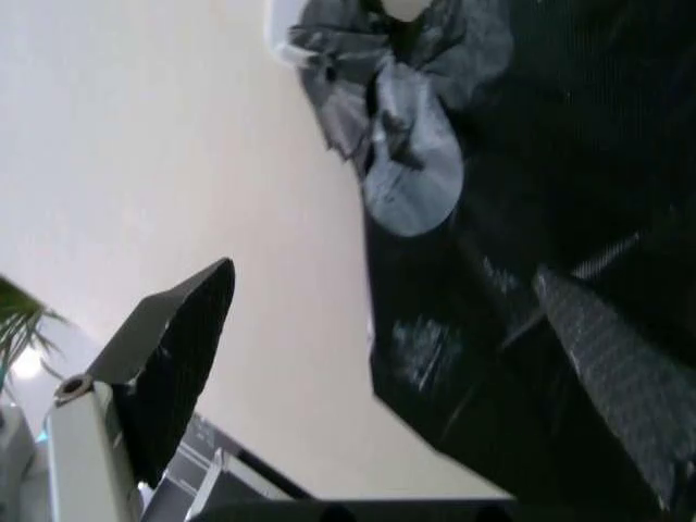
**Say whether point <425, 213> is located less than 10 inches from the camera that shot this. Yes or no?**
yes

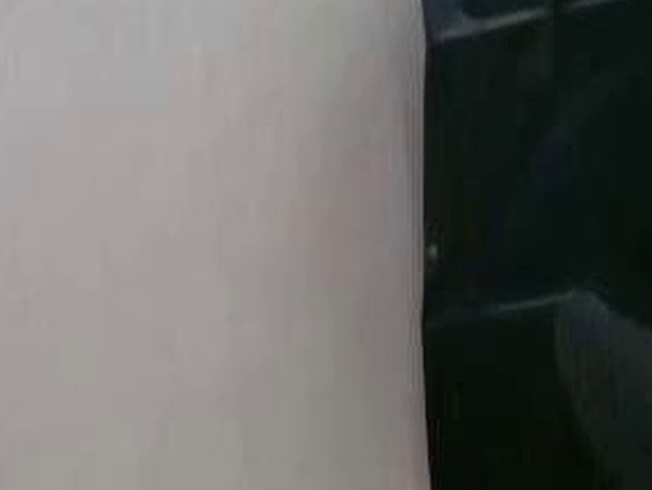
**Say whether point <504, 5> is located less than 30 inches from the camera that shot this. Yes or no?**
yes

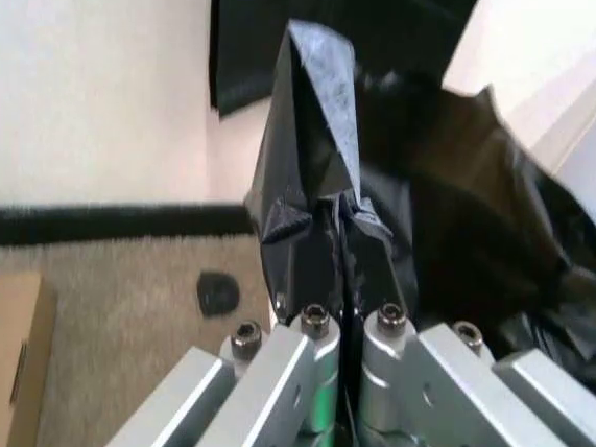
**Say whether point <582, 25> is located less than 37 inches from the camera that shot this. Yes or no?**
yes

